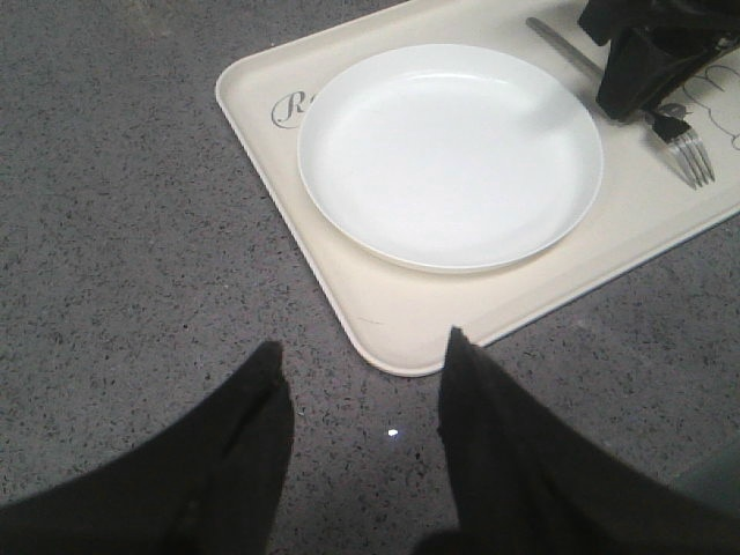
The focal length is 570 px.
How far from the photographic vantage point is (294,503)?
0.832ft

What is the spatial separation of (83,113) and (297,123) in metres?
0.151

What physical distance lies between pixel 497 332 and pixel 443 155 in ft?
0.413

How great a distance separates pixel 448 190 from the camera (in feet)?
1.136

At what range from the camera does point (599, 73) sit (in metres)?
0.401

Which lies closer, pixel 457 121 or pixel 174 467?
pixel 174 467

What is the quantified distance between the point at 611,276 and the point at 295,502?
0.198 metres

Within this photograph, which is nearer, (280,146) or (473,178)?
(473,178)

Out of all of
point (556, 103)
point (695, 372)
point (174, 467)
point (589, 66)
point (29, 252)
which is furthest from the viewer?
point (589, 66)

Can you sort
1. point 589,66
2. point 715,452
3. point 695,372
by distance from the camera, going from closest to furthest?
point 715,452
point 695,372
point 589,66

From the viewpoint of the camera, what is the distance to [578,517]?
6.5cm

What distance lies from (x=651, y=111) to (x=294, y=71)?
0.800ft

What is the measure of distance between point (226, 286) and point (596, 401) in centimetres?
20.1

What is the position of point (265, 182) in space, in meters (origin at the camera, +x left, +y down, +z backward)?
(0.064, -0.042, -0.343)

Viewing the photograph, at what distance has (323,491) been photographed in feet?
0.840

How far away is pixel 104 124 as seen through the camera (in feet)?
1.283

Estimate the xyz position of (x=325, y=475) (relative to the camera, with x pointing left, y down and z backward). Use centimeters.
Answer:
(2.1, 10.2, -26.0)

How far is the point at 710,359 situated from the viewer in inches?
11.19

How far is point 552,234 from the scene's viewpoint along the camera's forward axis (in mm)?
321

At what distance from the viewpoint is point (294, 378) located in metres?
0.285

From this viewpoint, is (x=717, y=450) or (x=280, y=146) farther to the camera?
(x=280, y=146)

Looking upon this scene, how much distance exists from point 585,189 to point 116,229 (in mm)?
279

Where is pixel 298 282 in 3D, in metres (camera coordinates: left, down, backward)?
(0.040, 0.017, -0.316)
